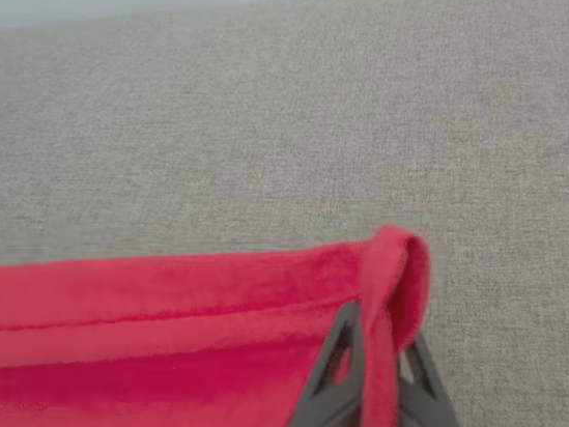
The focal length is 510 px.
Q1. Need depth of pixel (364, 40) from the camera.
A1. 27.6 cm.

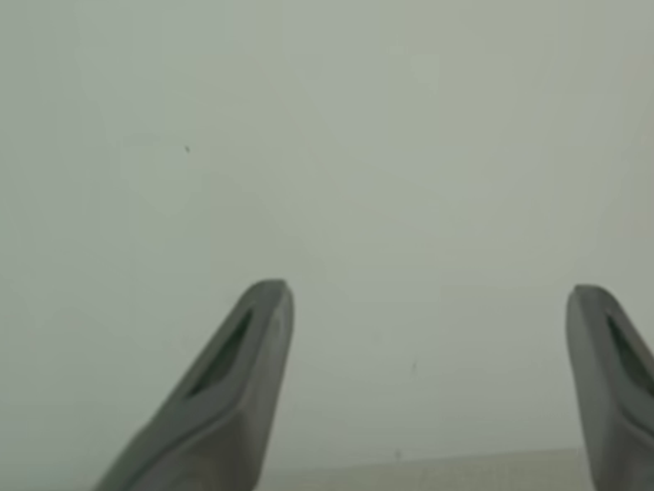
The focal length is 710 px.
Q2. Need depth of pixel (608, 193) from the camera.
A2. 59.3 cm.

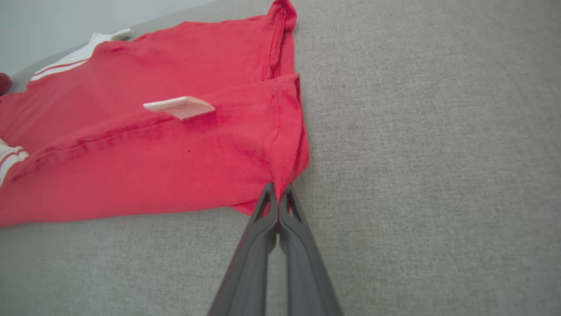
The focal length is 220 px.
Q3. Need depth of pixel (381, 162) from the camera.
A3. 13.2 cm.

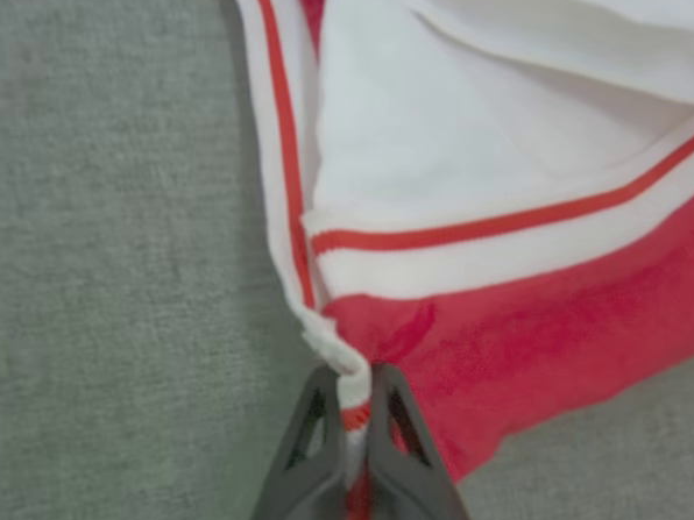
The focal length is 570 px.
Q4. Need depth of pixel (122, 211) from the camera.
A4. 11.0 cm.

